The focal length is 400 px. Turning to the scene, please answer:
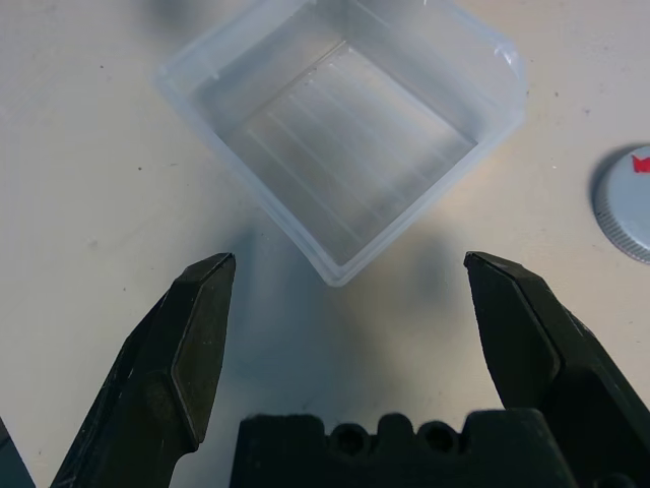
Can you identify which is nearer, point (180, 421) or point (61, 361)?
point (180, 421)

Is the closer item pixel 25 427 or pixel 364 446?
pixel 364 446

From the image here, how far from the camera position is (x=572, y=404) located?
0.249 feet

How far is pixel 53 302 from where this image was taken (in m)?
0.169

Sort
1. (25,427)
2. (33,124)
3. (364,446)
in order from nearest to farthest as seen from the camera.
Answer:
(364,446) < (25,427) < (33,124)

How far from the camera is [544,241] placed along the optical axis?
0.153m

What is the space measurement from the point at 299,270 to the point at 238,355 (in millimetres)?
40

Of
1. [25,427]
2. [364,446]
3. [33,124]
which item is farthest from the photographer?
[33,124]

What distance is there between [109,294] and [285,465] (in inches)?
5.49

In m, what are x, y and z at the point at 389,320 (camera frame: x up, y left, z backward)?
(-0.029, -0.026, -0.150)

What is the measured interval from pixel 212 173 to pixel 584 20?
19.0cm

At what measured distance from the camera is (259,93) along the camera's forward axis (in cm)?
19.6

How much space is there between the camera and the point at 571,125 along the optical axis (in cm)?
17.0

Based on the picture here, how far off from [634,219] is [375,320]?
0.104 metres

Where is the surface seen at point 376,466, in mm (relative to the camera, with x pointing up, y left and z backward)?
(-31, -8, -55)

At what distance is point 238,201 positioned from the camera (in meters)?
0.176

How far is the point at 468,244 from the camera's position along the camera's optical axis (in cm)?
15.7

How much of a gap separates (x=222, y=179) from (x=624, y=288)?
16.4 cm

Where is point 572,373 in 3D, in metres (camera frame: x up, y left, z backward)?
(-0.024, -0.047, -0.074)

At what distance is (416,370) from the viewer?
0.467 feet

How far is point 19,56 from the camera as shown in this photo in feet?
0.738

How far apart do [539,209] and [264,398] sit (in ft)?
0.421

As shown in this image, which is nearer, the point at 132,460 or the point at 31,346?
the point at 132,460
